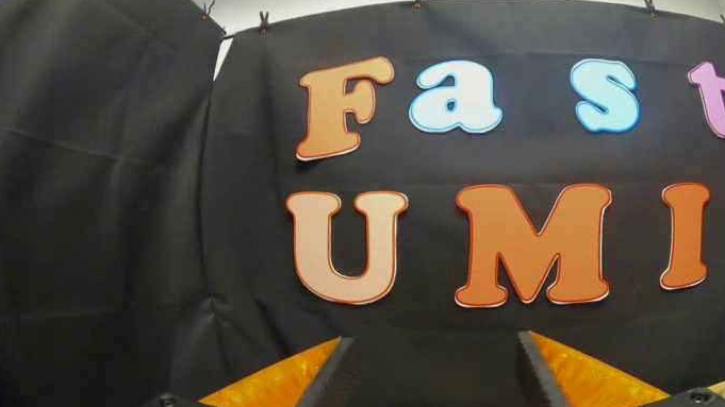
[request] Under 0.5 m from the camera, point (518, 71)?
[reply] no
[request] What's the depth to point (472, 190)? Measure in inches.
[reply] approximately 27.1 in
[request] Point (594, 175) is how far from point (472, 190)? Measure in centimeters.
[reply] approximately 27.7 cm
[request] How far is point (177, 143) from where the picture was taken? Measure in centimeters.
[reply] approximately 79.8 cm
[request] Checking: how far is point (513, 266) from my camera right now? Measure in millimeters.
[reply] approximately 640 mm
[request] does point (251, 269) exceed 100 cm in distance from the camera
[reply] no
